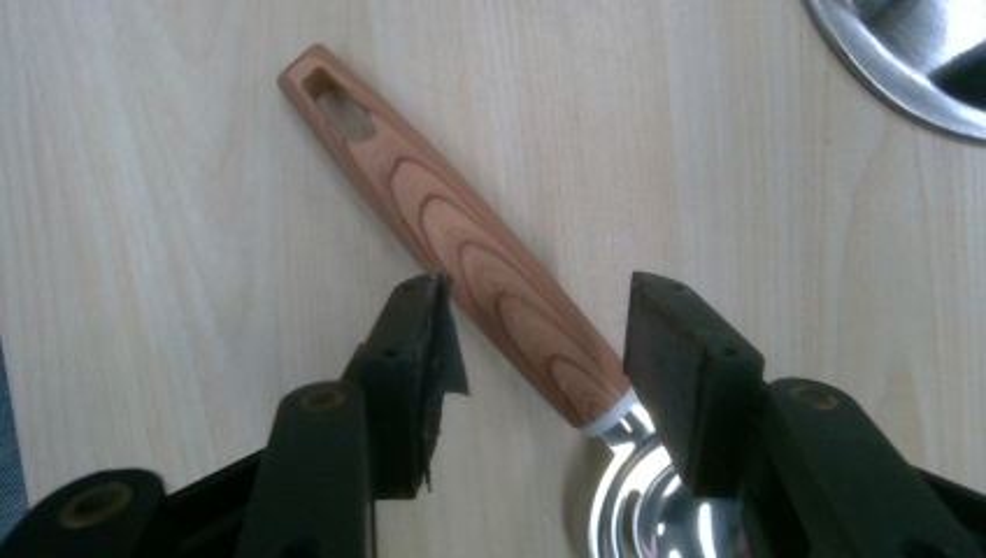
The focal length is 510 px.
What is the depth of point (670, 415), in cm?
8.1
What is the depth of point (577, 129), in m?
0.141
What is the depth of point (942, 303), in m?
0.154
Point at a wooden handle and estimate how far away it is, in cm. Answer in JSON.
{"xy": [440, 217], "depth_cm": 12.9}
